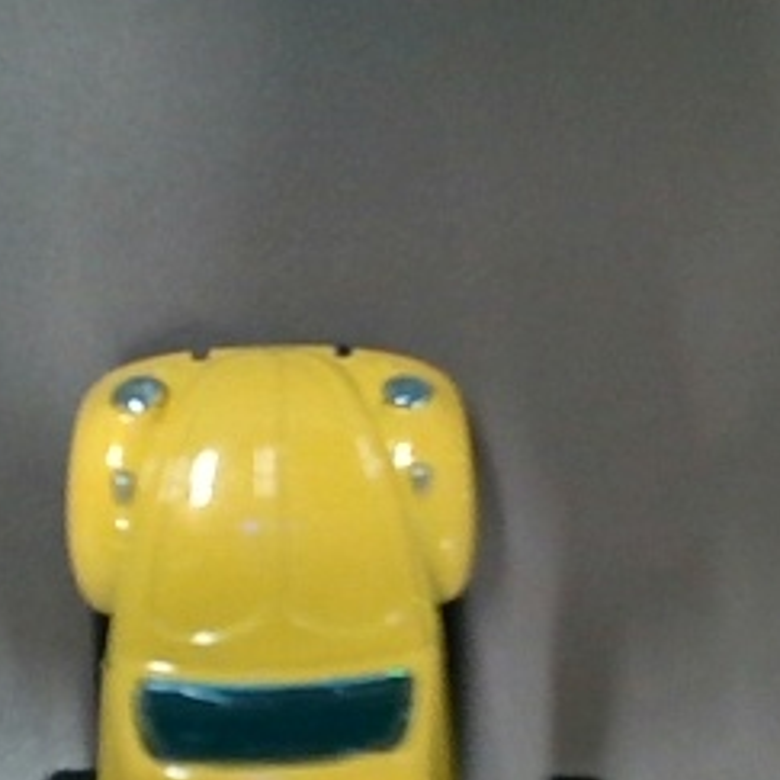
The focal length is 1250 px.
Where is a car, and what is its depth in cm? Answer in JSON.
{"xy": [271, 495], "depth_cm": 14.1}
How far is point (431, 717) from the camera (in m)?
0.143
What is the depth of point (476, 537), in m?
0.169
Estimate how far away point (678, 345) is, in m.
0.167
